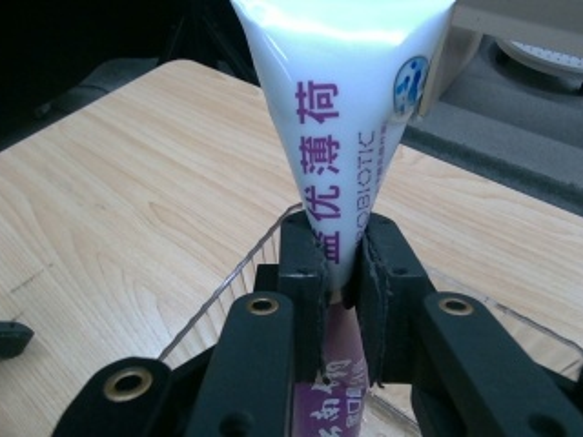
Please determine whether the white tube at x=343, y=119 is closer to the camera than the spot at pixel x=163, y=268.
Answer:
Yes
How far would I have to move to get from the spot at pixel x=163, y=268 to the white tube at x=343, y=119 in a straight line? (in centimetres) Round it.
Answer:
Approx. 23 cm
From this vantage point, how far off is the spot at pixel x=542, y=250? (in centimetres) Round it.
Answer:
Approx. 28 cm
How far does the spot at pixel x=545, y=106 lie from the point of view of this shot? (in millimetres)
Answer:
Approx. 1409 mm
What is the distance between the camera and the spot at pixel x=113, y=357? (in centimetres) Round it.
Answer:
Approx. 23 cm
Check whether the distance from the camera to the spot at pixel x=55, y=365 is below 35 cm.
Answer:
Yes
